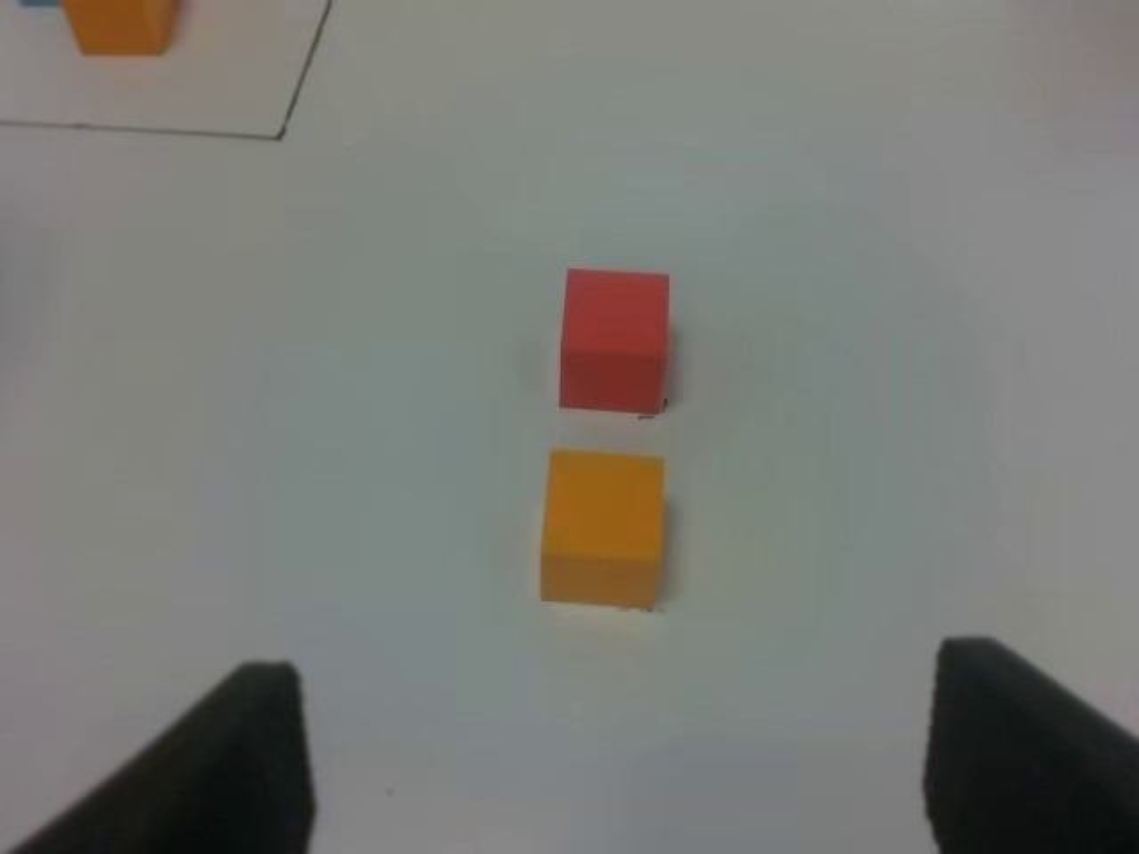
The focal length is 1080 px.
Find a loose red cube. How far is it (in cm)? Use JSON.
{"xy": [618, 337], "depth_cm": 41.1}
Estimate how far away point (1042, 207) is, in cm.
51.5
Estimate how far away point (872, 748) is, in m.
0.367
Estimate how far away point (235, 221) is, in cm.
49.3
